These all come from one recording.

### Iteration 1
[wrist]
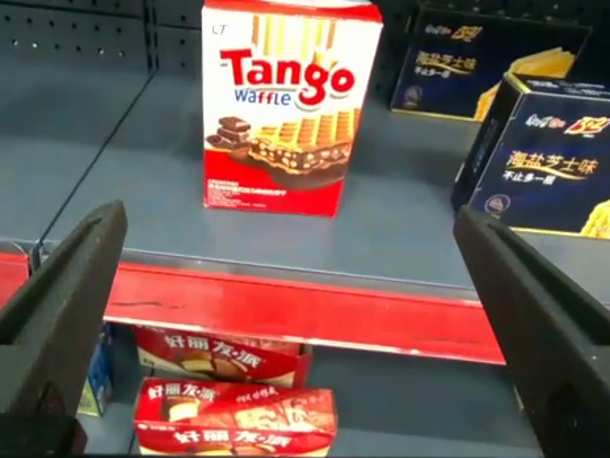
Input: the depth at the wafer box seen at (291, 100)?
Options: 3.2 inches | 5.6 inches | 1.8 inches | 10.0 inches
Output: 10.0 inches
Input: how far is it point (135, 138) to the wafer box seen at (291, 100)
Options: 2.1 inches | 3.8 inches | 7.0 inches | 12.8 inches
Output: 7.0 inches
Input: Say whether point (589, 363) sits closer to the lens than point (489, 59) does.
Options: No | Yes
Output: Yes

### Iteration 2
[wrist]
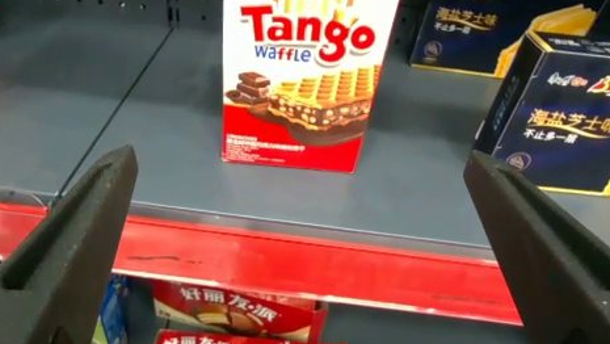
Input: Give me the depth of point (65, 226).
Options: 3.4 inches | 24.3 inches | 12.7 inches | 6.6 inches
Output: 3.4 inches
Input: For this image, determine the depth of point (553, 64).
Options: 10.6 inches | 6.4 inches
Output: 10.6 inches
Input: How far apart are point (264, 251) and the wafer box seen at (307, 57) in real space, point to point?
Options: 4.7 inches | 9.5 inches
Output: 4.7 inches
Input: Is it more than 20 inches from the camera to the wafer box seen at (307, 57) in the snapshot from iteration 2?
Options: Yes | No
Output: No

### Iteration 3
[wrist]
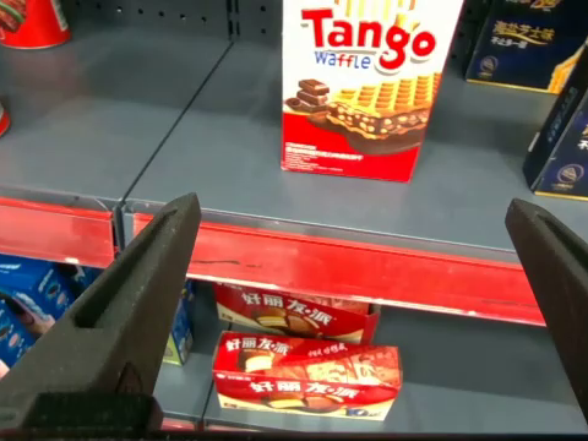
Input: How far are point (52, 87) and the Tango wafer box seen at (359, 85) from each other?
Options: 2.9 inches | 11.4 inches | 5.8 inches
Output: 11.4 inches
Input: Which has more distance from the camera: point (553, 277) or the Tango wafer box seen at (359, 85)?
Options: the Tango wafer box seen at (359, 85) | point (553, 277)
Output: the Tango wafer box seen at (359, 85)
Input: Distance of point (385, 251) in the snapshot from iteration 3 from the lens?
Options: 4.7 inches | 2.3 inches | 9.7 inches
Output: 9.7 inches
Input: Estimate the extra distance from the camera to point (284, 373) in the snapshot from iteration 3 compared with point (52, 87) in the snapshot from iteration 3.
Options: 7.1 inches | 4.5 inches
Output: 4.5 inches

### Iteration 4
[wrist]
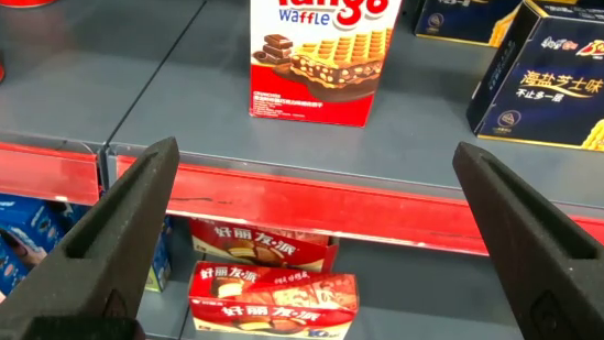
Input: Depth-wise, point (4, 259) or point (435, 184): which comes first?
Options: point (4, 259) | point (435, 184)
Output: point (435, 184)
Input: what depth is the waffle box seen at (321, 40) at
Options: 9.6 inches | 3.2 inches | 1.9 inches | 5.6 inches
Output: 9.6 inches
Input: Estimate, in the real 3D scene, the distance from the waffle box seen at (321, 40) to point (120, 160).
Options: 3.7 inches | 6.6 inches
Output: 6.6 inches
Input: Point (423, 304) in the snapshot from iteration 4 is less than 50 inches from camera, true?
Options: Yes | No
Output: Yes
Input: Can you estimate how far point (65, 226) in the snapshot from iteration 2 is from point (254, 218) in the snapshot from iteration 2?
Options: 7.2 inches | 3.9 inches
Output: 7.2 inches
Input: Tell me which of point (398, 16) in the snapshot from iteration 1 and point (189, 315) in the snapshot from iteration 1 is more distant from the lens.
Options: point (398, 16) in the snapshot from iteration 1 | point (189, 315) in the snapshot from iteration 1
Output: point (398, 16) in the snapshot from iteration 1
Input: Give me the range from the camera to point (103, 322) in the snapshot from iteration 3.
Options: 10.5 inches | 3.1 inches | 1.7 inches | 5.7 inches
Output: 3.1 inches
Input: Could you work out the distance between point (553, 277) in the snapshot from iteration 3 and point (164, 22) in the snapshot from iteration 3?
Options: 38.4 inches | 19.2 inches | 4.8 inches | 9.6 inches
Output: 19.2 inches
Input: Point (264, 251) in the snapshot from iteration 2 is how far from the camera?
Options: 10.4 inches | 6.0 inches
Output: 10.4 inches
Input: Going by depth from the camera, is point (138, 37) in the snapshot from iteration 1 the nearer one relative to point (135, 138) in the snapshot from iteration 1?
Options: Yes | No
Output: No
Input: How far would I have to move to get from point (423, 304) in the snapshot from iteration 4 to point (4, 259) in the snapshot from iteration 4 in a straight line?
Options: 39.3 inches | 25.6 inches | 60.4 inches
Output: 25.6 inches
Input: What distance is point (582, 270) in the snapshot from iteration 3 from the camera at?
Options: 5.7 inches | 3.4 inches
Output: 3.4 inches
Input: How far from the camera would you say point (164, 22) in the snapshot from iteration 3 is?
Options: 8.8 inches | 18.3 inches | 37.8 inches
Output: 18.3 inches
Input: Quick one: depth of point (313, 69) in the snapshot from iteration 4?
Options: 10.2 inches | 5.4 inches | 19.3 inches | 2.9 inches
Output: 10.2 inches
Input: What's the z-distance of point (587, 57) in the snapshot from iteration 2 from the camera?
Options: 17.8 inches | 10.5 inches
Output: 10.5 inches
